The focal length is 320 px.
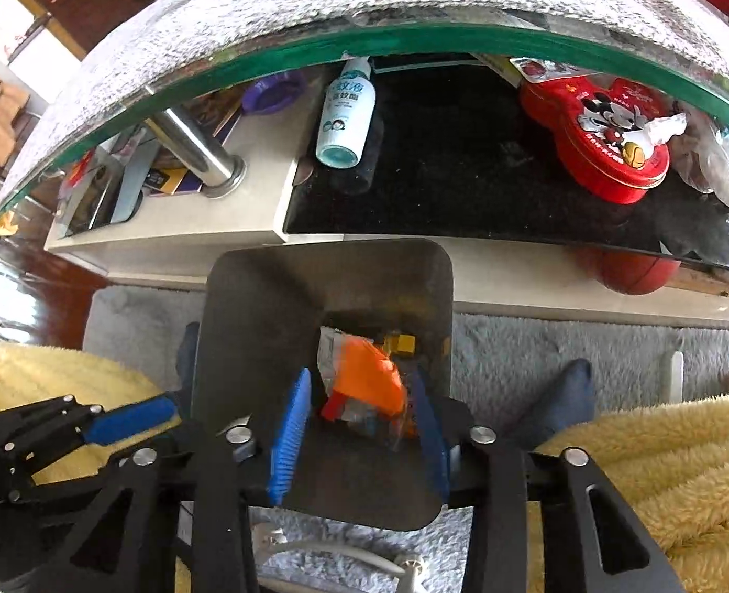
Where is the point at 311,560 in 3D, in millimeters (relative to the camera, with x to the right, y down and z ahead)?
(-76, 396, 358)

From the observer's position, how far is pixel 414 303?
20.5cm

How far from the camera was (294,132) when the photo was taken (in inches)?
11.18

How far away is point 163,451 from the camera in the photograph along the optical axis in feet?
0.22

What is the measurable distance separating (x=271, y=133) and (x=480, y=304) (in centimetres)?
30.7

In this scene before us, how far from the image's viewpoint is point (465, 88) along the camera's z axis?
265 millimetres

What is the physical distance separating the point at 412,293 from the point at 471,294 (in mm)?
191

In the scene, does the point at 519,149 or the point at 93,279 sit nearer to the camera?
the point at 519,149

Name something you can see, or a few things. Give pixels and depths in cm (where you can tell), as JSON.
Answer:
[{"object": "red tin", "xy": [605, 135], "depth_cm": 17.3}, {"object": "spray bottle", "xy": [345, 119], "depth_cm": 23.4}, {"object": "orange paper", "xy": [369, 376]}]

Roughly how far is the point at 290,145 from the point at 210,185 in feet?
0.29

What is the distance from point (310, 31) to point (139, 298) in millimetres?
677

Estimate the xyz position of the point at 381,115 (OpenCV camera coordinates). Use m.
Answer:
(0.017, -0.175, 0.276)

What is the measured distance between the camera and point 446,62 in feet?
0.87

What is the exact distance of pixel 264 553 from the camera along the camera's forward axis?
1.030ft

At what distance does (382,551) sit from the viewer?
346mm

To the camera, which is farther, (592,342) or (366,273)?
(592,342)

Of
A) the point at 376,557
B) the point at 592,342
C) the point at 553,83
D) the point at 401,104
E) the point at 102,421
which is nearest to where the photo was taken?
the point at 102,421

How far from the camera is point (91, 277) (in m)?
0.60
